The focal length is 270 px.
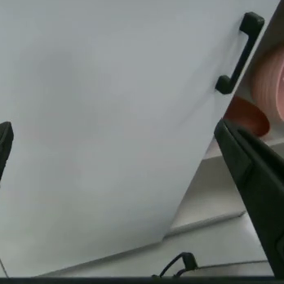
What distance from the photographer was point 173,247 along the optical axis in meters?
0.80

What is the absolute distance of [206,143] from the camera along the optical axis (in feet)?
1.52

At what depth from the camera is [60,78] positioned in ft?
0.89

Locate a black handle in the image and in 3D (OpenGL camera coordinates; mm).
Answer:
[245, 56], at (121, 103, -346)

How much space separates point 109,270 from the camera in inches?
28.02

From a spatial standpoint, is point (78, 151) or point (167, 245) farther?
point (167, 245)

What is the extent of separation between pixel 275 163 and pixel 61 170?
30.3 cm

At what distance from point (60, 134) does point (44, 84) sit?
0.07 m

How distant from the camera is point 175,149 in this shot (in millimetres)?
439

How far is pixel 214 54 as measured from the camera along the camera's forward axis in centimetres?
33.8

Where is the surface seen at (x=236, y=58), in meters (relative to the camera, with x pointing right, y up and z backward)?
(0.115, 0.104, -0.360)

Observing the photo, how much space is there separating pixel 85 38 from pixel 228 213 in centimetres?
68.3

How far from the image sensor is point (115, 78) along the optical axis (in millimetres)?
300

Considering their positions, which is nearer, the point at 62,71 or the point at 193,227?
the point at 62,71

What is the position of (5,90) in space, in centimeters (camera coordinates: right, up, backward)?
(-13.6, 5.1, -25.3)

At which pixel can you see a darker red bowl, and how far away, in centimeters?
(245, 117), 62.8 centimeters

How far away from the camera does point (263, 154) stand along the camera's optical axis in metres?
0.11

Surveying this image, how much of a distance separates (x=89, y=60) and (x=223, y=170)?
0.71 meters

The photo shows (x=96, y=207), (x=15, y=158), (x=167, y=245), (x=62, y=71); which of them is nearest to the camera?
(x=62, y=71)
